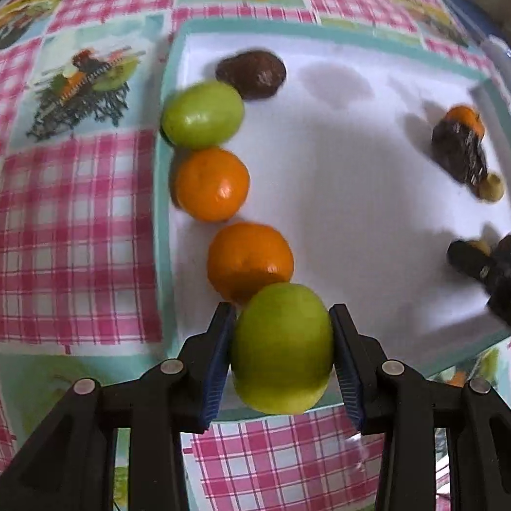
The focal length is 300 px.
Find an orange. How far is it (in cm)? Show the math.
Pixel: (250, 262)
Edge pixels: (207, 278), (285, 239)
Size in the image = sqrt((285 - 207)^2 + (278 - 239)^2) = 87 px
Physical size ≈ 3.6 cm
Distance = focal length * physical size / size in the image = 300 * 3.6 / 87 = 12.4 cm
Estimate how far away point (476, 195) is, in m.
0.19
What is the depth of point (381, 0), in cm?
24.1
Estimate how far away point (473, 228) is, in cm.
18.4
